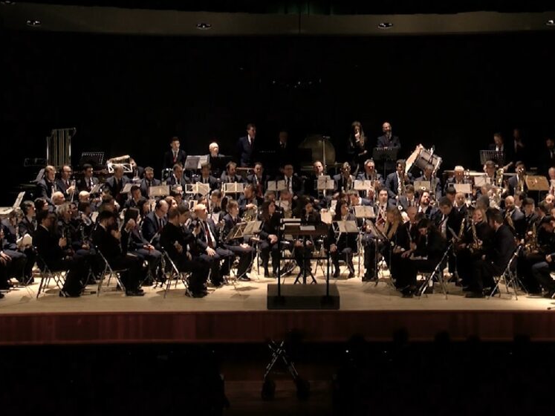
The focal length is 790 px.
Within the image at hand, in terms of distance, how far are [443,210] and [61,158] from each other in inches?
373

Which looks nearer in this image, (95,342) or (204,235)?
(95,342)

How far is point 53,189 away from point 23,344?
5133 mm

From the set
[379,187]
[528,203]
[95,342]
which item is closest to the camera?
[95,342]

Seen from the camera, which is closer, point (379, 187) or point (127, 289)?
point (127, 289)

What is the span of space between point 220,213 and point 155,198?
172 cm

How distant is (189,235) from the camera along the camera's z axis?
11.8m

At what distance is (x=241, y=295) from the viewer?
1140 centimetres

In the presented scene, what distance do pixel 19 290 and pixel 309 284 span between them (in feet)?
14.3

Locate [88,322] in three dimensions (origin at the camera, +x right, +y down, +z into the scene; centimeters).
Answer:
(-244, 147, 1020)

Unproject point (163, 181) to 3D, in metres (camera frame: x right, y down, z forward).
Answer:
(-2.22, -0.51, 15.31)

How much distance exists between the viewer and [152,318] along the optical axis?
33.6ft

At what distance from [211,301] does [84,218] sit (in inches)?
110

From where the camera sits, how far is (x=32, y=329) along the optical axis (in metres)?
10.2

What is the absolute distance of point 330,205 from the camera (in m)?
14.6

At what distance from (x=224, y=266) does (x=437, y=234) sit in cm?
345

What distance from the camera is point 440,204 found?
1203cm

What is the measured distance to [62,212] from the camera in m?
12.0

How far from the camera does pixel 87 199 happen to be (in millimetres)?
12833

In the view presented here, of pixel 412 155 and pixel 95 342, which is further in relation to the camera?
pixel 412 155

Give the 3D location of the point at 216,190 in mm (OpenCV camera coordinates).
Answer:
(-1101, -316, 14257)

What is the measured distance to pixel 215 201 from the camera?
13.5 m

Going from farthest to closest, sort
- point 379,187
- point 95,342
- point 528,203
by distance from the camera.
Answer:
point 379,187
point 528,203
point 95,342
